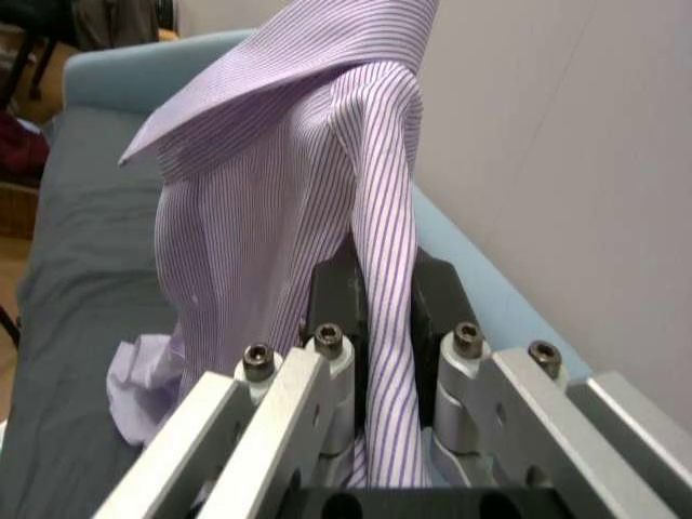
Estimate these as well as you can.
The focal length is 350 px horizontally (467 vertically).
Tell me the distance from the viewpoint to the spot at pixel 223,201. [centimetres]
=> Around 18.6 cm
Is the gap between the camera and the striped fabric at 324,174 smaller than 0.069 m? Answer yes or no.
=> No
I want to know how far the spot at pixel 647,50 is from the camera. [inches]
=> Around 16.8 in
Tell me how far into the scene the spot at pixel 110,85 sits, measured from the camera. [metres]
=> Around 1.199 m
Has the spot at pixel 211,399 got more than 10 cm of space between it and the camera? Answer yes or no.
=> No
